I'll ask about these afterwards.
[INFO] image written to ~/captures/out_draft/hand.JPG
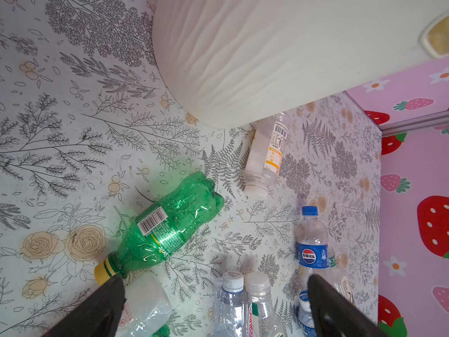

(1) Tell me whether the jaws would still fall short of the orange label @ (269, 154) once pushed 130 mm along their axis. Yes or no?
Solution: Yes
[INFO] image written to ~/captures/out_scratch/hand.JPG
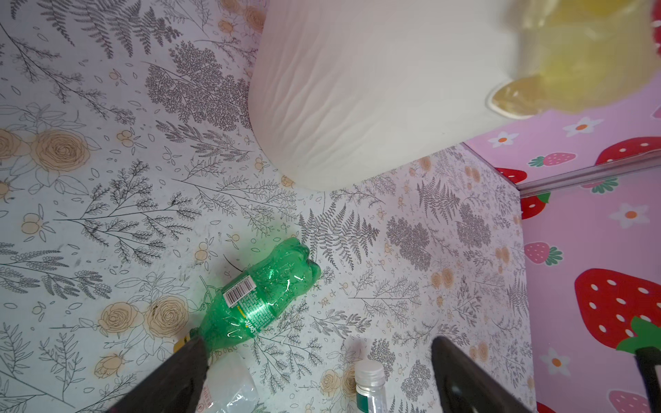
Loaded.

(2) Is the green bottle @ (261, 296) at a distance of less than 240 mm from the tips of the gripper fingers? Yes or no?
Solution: Yes
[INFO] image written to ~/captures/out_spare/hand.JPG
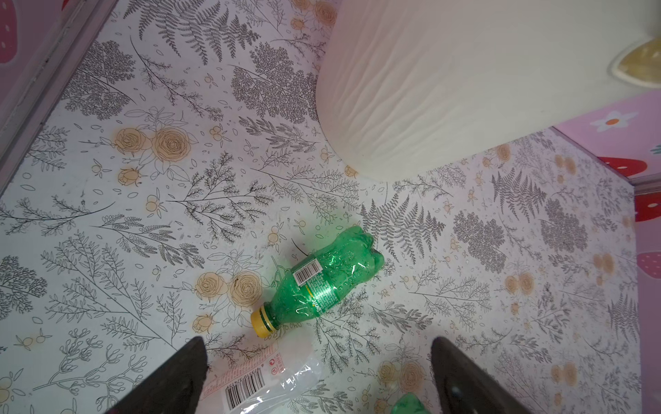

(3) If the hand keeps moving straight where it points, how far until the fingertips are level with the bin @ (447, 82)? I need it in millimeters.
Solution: About 125 mm.
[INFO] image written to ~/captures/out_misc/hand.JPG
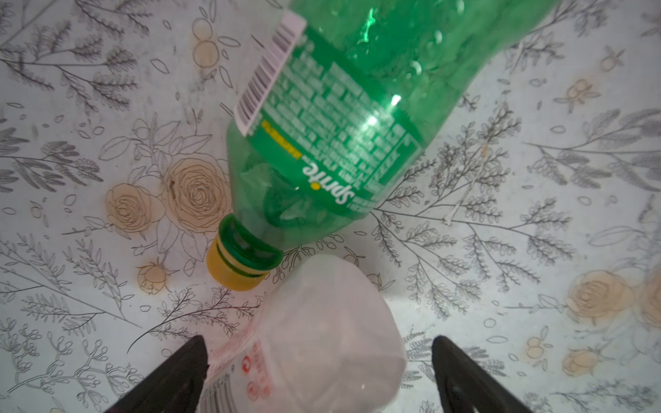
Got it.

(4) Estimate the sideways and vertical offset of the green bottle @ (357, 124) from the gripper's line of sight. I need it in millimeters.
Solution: 10 mm right and 81 mm up, roughly.
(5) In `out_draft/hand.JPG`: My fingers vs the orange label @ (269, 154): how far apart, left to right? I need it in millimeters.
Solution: 90 mm right.
